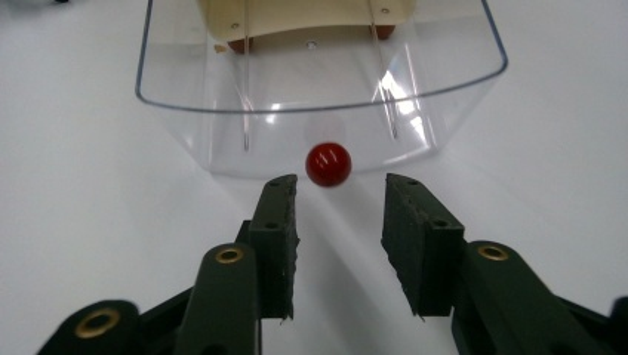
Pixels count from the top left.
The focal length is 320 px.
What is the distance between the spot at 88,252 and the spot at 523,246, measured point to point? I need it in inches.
About 7.2 inches.
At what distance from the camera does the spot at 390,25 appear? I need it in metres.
About 0.206 metres.
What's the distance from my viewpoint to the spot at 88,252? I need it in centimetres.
About 13.9 centimetres.
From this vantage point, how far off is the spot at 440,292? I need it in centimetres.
About 7.4 centimetres.
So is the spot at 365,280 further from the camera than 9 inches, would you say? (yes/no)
No.
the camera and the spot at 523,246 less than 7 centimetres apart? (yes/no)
No.
